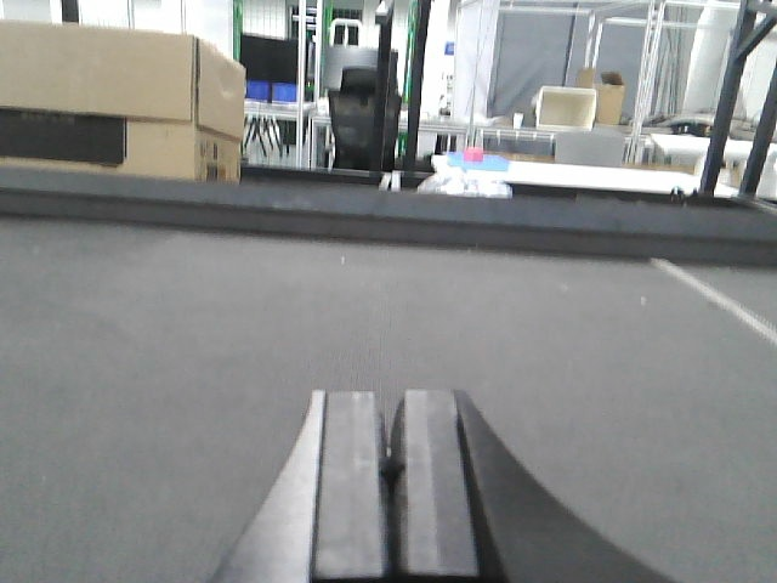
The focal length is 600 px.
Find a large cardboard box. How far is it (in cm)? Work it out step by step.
Position in the image: (98, 100)
Edge pixels: (113, 172), (125, 30)
Apparent span = sqrt((125 - 113)^2 + (172 - 30)^2) = 143 px
Real span ≈ 21.4 cm
Depth = focal length * real span / apparent span = 600 * 21.4 / 143 = 89.8 cm
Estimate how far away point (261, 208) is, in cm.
94.7
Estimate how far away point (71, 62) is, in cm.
91.3
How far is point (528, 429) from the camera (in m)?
0.45
